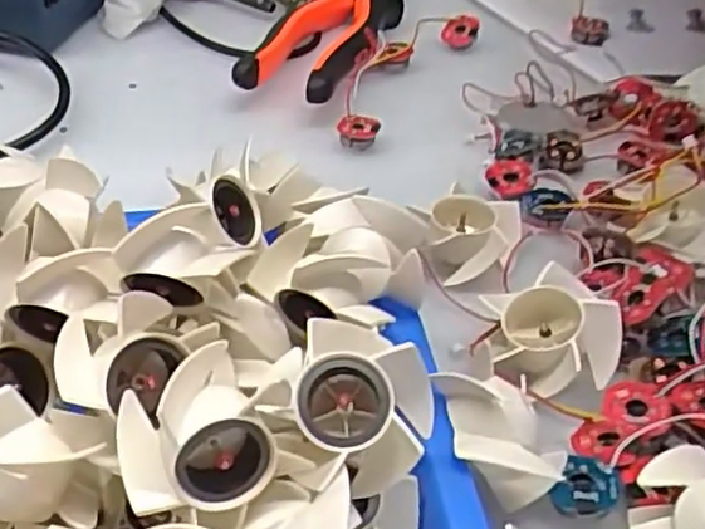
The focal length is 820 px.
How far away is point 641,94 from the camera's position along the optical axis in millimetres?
413

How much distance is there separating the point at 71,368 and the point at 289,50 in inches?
11.73

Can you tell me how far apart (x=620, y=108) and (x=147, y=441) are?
30.0cm

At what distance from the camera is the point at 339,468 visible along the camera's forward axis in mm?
206

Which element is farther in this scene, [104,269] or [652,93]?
[652,93]

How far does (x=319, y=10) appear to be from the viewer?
0.461m

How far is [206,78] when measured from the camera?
426 millimetres

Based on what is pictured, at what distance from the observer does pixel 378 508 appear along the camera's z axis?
8.79 inches

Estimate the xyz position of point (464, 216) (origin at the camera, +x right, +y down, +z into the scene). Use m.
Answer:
(0.042, -0.018, 0.329)

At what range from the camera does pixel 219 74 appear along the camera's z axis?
424 mm

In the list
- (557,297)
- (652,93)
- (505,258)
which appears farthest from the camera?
(652,93)

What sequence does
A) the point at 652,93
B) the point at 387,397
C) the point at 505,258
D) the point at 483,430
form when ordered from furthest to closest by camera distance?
the point at 652,93 → the point at 505,258 → the point at 483,430 → the point at 387,397

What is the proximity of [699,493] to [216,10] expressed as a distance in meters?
0.392

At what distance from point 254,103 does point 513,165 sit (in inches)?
5.24

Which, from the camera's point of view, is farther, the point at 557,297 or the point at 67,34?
the point at 67,34

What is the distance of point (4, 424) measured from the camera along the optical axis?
0.182 meters

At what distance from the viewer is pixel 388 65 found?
44.3cm

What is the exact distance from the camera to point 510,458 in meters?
0.231

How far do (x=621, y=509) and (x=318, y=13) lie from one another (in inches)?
12.34

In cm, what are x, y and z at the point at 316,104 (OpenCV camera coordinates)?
(-1.8, -7.8, 40.6)

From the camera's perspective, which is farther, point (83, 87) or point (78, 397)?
point (83, 87)

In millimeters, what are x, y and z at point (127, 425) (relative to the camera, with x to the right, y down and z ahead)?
(-54, 39, 192)

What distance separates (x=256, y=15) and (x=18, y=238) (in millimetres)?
322
